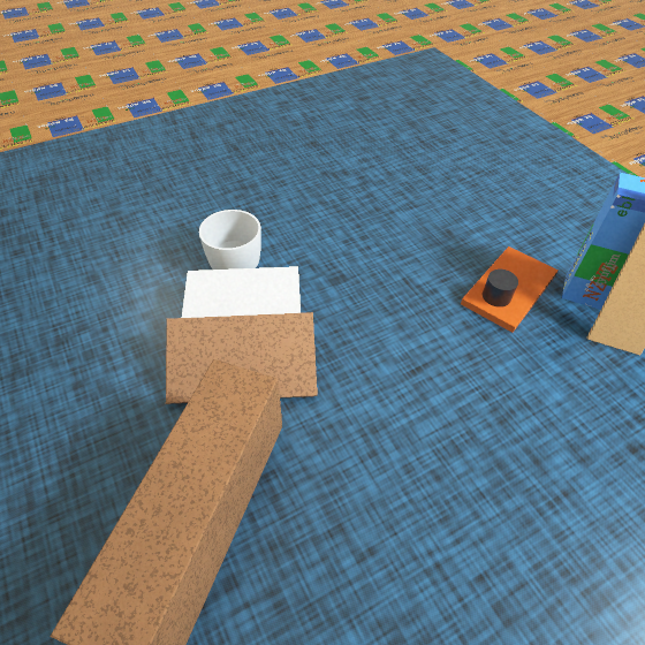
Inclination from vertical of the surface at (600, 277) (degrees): 0
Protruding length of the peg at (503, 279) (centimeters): 2
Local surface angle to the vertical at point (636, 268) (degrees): 18
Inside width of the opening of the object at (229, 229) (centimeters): 5
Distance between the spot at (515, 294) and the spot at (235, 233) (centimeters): 28
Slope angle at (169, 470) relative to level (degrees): 0
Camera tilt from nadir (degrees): 40
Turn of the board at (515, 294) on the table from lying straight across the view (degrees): 51
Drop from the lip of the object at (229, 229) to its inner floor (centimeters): 4
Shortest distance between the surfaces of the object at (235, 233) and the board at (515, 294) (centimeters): 20
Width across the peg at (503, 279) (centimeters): 3
